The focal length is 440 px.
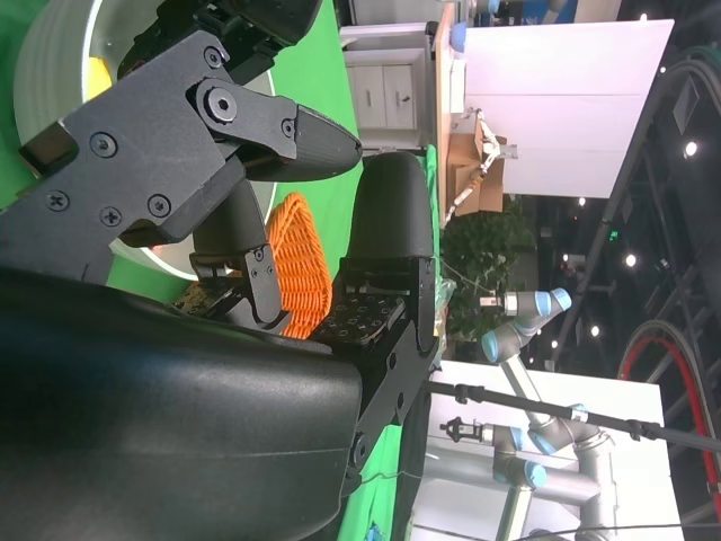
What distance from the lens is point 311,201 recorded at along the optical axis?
0.673 meters

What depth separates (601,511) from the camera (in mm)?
1435

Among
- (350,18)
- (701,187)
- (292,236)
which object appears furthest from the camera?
(701,187)

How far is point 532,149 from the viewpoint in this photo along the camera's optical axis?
2296 millimetres

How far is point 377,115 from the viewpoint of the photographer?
2.075 metres

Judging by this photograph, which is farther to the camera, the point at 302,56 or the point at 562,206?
the point at 562,206

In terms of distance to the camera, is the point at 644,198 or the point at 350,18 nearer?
the point at 350,18

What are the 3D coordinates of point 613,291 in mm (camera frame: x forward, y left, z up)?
(4782, -2708, -240)

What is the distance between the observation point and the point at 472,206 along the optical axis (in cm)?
227.8

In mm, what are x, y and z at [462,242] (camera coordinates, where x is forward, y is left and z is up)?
(3867, -839, 236)

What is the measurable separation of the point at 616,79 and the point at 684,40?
229.6cm

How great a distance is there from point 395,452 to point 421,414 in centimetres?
30.2

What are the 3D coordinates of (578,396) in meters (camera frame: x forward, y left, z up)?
(1.804, -0.877, -0.526)

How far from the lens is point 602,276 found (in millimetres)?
4708

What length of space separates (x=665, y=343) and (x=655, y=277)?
657 millimetres

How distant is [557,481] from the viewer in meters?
1.474

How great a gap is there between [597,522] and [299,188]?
1.514 meters

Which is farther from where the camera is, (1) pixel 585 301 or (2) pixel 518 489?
(1) pixel 585 301

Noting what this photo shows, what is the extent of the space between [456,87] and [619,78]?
73.8 cm

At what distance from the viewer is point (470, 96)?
2161mm

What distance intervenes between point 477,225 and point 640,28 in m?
2.099

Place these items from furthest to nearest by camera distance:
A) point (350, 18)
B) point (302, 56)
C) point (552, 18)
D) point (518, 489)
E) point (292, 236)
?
point (552, 18)
point (350, 18)
point (518, 489)
point (302, 56)
point (292, 236)

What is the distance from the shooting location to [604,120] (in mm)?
2139
